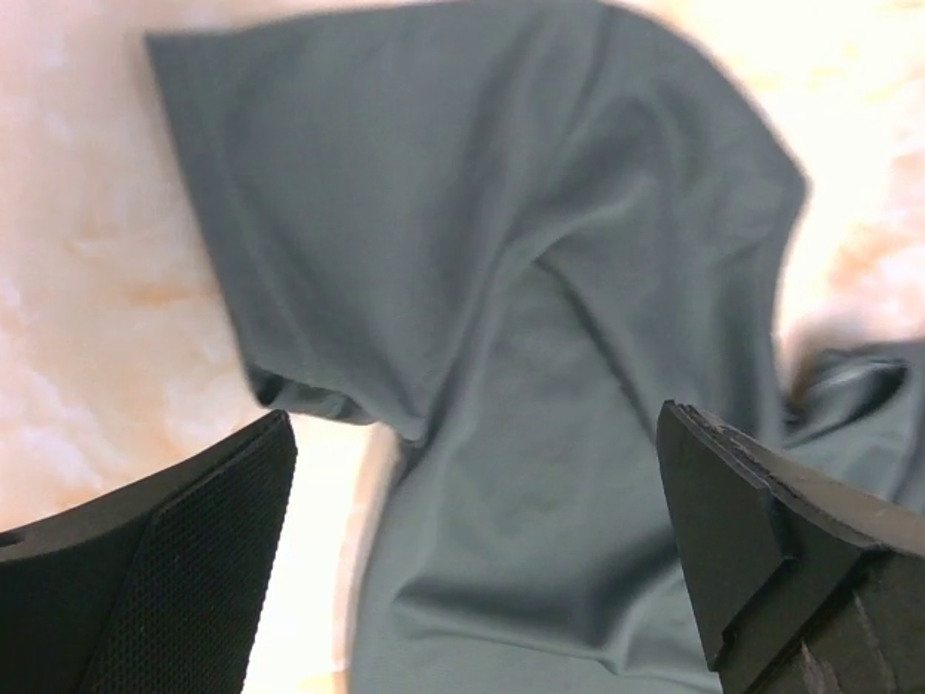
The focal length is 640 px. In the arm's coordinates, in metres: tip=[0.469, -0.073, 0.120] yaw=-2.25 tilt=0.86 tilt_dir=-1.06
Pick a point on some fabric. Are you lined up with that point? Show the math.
Fabric: at (498, 189)
Going straight down, the gripper lands at: (383, 369)
Error right in the image ~ 0.045 m
Error up in the image ~ 0.068 m
Image right, in the arm's axes = (cos(yaw), sin(yaw)) = (cos(-2.25), sin(-2.25)) = (-0.628, -0.778)
Image up, in the arm's axes = (-sin(yaw), cos(yaw)) = (0.778, -0.628)
Move = error right * image right + error up * image up = 0.045 * (-0.628, -0.778) + 0.068 * (0.778, -0.628) = (0.025, -0.078) m
New position = tip + move = (0.469, -0.073) + (0.025, -0.078) = (0.494, -0.151) m
Distance to move = sqrt(0.025**2 + (-0.078)**2) = 0.082 m
Lined up (within 0.02 m)? 0.082 >= 0.02, so no
